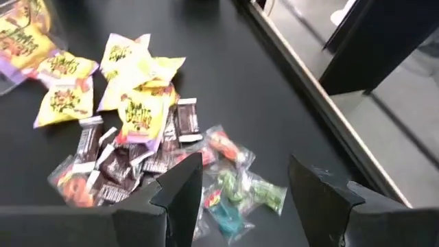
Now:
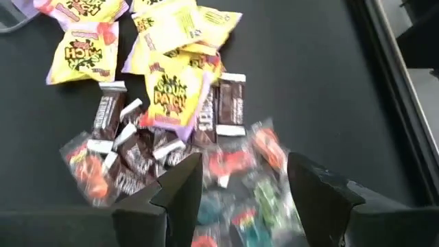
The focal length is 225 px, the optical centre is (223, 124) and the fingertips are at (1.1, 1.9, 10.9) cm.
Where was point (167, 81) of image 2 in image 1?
[134, 106]
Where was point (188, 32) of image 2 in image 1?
[146, 74]
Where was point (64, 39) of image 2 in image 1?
[49, 91]
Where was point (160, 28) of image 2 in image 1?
[125, 74]
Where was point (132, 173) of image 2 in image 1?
[113, 183]
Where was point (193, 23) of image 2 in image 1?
[149, 68]
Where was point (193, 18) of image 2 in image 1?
[149, 64]
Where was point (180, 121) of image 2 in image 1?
[149, 134]
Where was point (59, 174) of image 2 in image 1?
[48, 196]
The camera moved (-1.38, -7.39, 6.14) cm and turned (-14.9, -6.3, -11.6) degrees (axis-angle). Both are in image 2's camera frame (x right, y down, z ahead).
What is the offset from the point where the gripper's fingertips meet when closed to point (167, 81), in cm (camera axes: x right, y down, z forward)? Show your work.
Same point in image 1: (134, 106)
Lens distortion: small
With the camera's turn undone = (134, 106) rotated by (14.9, 6.3, 11.6) degrees = (168, 31)
Shift in y = 31 - 81 = -50 px
Pixels from centre = 31 - 124 = -93 px
Depth = (focal length * move down - pixels from centre * move ahead) / shift = (225 * (-7.39) - (-93) * 6.14) / (-50) = (-1662.75 - (-571.02)) / (-50) = -1091.73 / (-50) = 21.8 cm
Right of the camera = (x - centre x) * depth / focal length = (167 - 223) * 21.8 / 225 = -5.4 cm
Down from the camera = (y - centre y) * depth / focal length = (81 - 124) * 21.8 / 225 = -4.2 cm
From the fingertips = (right, down, depth) - fingertips = (-5.4, -4.2, 21.8) - (1.1, 1.9, 10.9) = (-6.5, -6.1, 10.9) cm
If I closed now, would that point be between the fingertips? no
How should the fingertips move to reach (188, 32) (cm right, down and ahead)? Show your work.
Same point in image 1: (146, 74)
Lens distortion: small
With the camera's turn undone = (146, 74) rotated by (14.9, 6.3, 11.6) degrees = (185, -4)
Shift in y = -4 - 32 = -36 px
Pixels from centre = -4 - 124 = -128 px
Depth = (focal length * move down - pixels from centre * move ahead) / shift = (225 * (-7.39) - (-128) * 6.14) / (-36) = (-1662.75 - (-785.92)) / (-36) = -876.83 / (-36) = 24.4 cm
Right of the camera = (x - centre x) * depth / focal length = (188 - 223) * 24.4 / 225 = -3.8 cm
Down from the camera = (y - centre y) * depth / focal length = (32 - 124) * 24.4 / 225 = -10.0 cm
From the fingertips = (right, down, depth) - fingertips = (-3.8, -10.0, 24.4) - (1.1, 1.9, 10.9) = (-4.9, -11.9, 13.5) cm
If I closed now, would that point be between the fingertips? no
